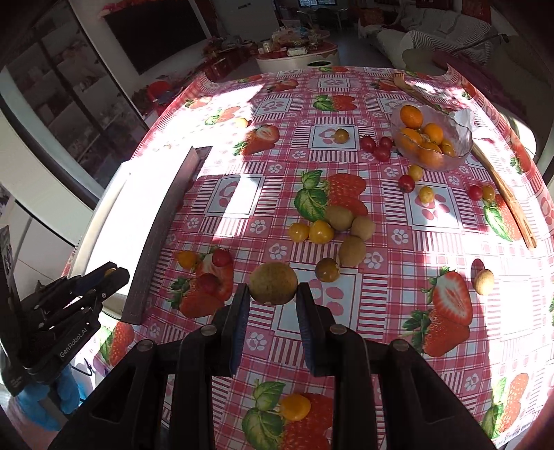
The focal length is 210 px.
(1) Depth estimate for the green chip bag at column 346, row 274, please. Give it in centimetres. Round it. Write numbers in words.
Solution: not in this picture
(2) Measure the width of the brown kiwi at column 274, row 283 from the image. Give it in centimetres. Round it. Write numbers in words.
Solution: three centimetres
